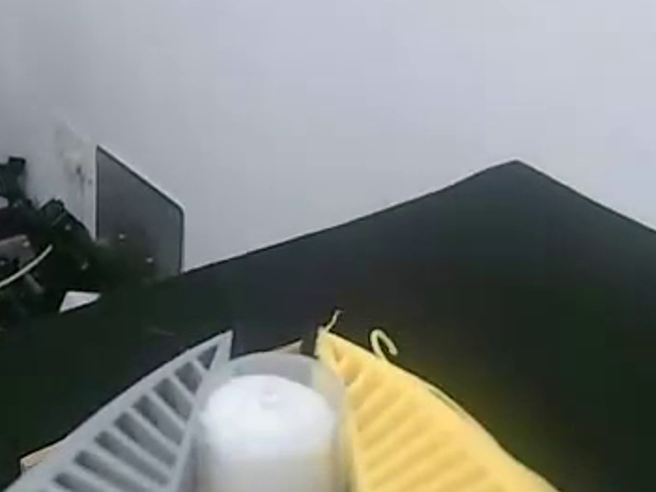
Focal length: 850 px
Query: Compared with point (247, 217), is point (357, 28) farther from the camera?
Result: no
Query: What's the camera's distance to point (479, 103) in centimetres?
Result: 82
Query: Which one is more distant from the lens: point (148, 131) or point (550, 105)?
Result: point (148, 131)
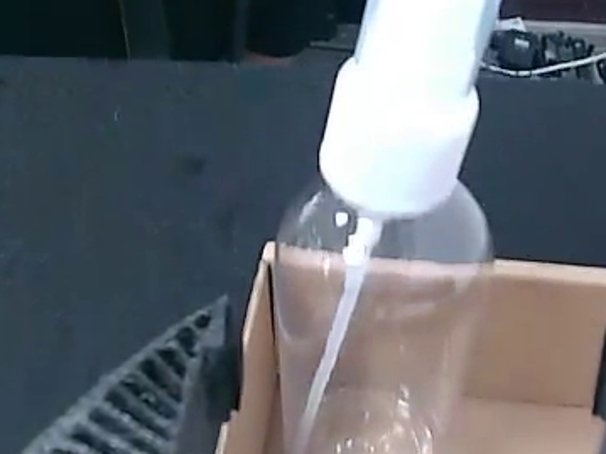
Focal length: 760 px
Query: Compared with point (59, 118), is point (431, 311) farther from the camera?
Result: no
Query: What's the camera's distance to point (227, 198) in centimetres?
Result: 28
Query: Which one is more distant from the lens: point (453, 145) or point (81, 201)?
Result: point (81, 201)
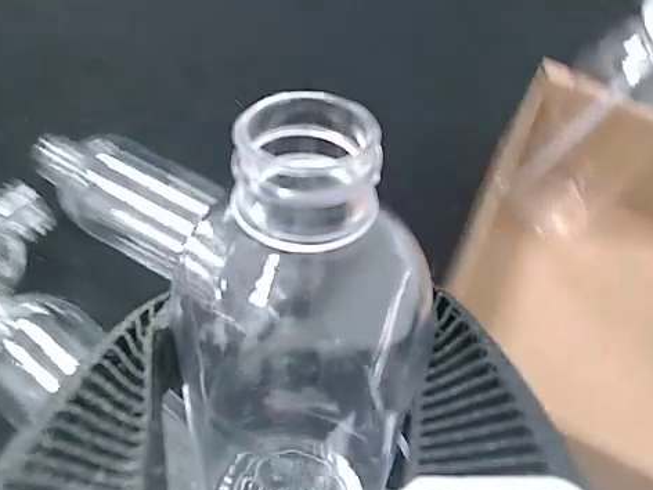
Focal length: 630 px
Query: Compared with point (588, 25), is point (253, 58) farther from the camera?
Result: no
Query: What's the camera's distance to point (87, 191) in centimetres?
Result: 23
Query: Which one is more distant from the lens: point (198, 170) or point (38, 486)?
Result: point (198, 170)
